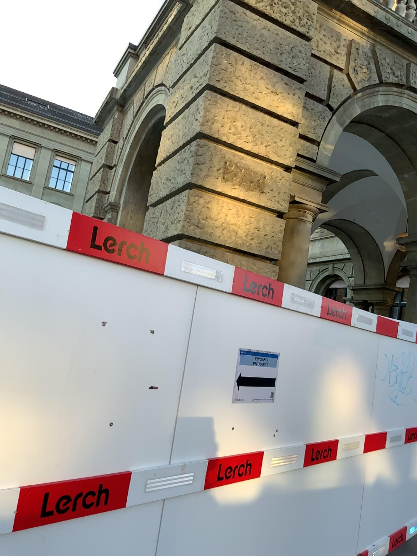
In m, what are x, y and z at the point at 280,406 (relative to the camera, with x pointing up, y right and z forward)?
(-0.83, 0.45, 2.87)

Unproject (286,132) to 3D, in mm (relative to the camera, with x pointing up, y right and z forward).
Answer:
(1498, 847, 4977)

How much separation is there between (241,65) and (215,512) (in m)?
4.14

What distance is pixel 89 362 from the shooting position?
183 centimetres

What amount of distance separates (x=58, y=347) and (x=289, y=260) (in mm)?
3553

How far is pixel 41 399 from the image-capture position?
5.48ft

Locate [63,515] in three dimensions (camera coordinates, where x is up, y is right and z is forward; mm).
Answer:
(-906, -541, 1731)

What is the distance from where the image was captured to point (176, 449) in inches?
86.9

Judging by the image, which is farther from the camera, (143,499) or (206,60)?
(206,60)

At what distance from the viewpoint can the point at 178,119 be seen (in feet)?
16.3

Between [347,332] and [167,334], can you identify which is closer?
[167,334]

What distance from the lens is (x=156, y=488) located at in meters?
2.11

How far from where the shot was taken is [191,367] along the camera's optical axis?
228 cm

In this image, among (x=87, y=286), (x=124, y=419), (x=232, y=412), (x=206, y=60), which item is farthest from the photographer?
(x=206, y=60)

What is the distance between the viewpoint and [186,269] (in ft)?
7.23

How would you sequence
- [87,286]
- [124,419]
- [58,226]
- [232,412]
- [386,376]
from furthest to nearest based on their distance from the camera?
[386,376]
[232,412]
[124,419]
[87,286]
[58,226]

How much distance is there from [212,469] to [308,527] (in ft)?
4.15

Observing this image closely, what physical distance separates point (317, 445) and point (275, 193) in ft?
8.55

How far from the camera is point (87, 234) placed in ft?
5.86

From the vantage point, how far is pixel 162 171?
15.7 feet

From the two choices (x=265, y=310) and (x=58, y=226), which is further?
(x=265, y=310)

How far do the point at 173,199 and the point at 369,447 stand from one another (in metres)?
2.84

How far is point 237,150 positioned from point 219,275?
2.64 metres
